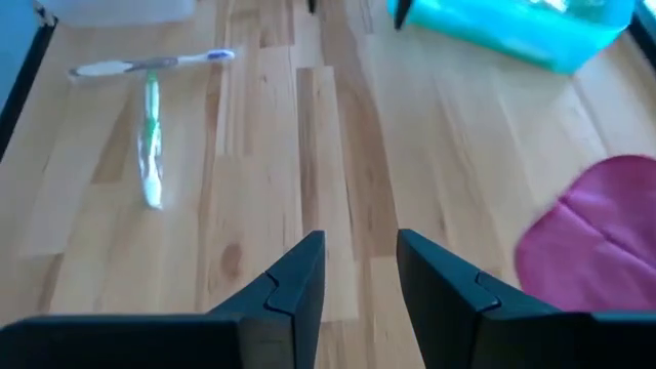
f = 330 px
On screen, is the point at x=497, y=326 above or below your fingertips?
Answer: below
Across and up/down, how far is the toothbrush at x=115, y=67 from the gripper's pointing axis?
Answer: left by 27.8cm, up by 4.9cm
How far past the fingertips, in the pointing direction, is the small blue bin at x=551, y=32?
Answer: ~28.5cm
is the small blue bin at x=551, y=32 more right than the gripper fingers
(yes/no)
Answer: yes
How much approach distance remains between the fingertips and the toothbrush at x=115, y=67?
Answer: ~32.8cm
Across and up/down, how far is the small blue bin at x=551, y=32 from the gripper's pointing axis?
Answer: right by 21.6cm, up by 8.4cm
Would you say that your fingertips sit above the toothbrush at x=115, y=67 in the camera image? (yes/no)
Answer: no
